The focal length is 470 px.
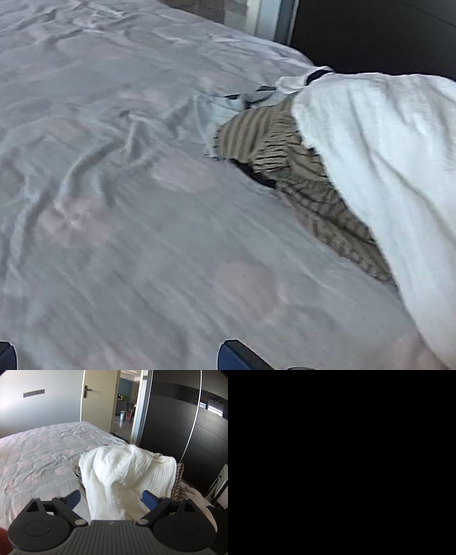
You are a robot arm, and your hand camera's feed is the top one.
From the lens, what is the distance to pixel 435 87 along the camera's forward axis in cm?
52.2

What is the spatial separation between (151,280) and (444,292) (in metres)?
0.264

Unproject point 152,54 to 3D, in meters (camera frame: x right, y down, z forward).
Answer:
(-0.127, -0.235, 0.818)

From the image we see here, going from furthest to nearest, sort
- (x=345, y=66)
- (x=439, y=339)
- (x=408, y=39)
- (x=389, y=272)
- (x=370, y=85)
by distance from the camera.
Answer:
(x=345, y=66) → (x=408, y=39) → (x=370, y=85) → (x=389, y=272) → (x=439, y=339)

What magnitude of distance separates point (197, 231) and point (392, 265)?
0.195m

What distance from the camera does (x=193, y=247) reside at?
0.443 m

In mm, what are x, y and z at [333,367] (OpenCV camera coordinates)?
(92, 145, 362)

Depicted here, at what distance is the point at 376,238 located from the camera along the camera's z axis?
44.4cm

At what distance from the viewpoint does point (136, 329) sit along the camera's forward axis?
0.350 metres

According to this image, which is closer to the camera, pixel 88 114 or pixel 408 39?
pixel 88 114

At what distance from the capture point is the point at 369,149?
46.8cm

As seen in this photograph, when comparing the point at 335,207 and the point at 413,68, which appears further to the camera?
the point at 413,68

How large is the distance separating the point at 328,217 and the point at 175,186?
16.8 centimetres

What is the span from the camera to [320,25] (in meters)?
1.901

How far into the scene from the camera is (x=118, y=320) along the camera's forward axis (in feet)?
1.159

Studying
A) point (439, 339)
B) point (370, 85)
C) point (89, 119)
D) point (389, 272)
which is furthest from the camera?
point (89, 119)

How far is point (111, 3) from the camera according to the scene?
3.608 feet

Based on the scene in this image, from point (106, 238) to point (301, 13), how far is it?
1763 millimetres

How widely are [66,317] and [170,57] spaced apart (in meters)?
0.578

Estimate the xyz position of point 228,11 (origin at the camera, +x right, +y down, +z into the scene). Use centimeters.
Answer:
(4.8, -133.1, 346.2)

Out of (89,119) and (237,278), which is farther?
(89,119)

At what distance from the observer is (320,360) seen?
0.366 m
